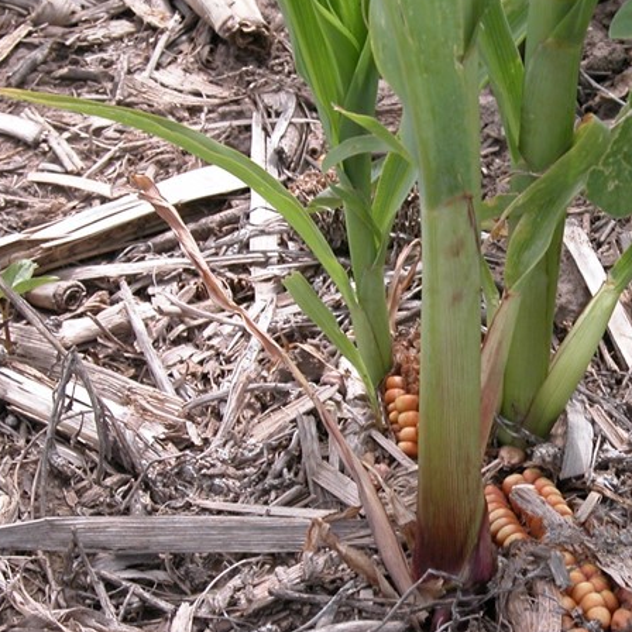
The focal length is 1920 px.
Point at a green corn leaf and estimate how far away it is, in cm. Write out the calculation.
Pixel: (210, 157)
Edge pixels: (4, 89), (354, 301)
Apparent size = sqrt((354 - 4)^2 + (301 - 89)^2) = 409 px
Actual size ≈ 16.8 cm
Depth = focal length * actual size / apparent size = 1920 * 16.8 / 409 = 78.9 cm
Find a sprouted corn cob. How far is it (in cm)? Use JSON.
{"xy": [587, 583], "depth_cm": 80.5}
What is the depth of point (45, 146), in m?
1.051
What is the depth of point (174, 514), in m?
0.844
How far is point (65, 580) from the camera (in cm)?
82.2
